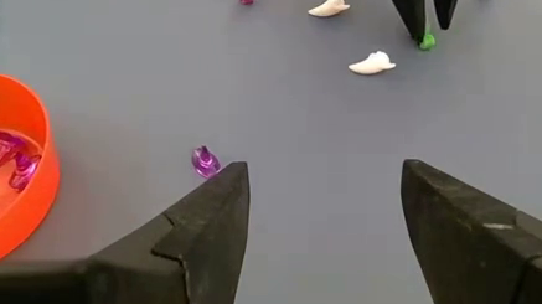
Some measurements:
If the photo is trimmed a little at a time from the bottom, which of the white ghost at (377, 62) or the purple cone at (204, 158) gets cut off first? The purple cone
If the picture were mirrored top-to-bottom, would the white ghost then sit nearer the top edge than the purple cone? No
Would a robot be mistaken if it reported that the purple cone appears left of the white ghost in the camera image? No
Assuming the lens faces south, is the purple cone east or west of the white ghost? East
